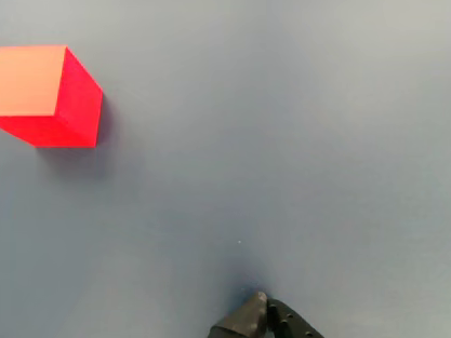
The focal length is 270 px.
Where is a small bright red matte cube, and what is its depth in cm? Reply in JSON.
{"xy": [42, 98], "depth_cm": 13.1}
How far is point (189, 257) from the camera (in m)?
0.151
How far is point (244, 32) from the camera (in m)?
0.175
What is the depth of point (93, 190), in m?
0.162
